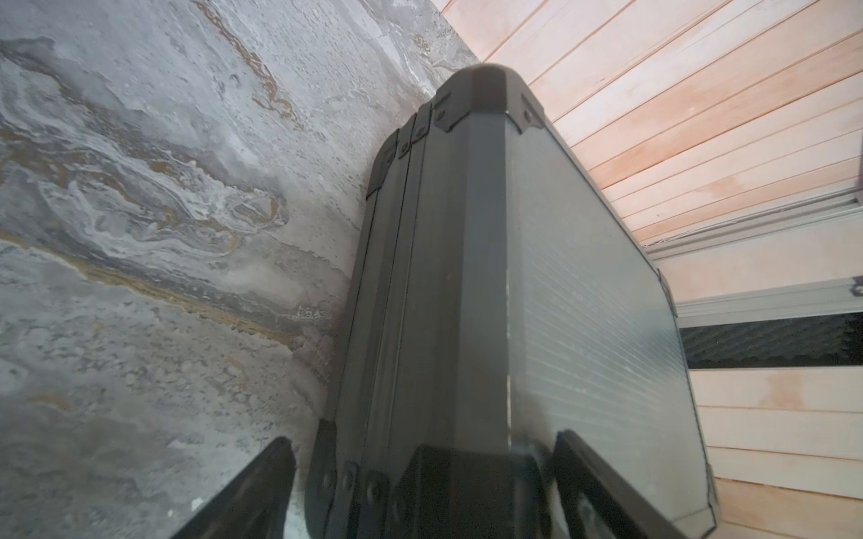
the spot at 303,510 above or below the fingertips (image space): Below.
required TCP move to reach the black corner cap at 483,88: 0.027 m right, 0.097 m up and 0.097 m forward.
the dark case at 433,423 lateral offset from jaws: 0.003 m right.
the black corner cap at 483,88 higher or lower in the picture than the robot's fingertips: Higher.
